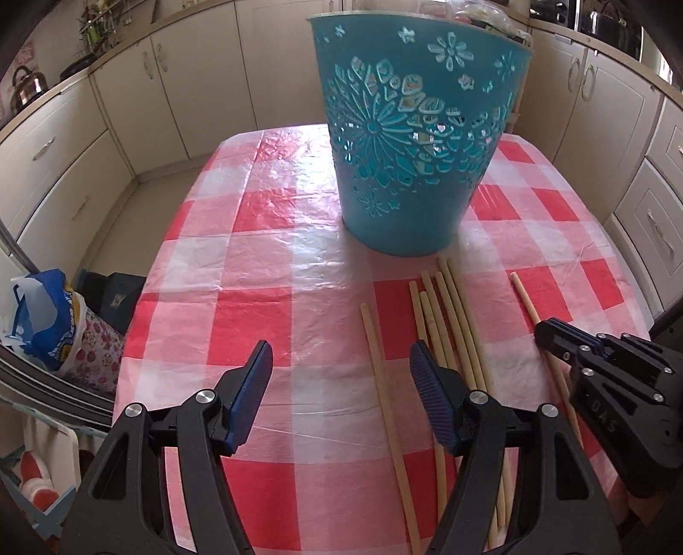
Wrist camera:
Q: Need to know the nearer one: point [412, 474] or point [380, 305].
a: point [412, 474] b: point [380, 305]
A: a
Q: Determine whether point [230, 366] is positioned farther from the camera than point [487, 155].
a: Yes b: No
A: a
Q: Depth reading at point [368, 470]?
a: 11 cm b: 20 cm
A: a
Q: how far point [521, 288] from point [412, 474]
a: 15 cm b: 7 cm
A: a
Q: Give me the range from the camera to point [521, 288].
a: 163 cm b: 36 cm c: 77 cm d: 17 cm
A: d
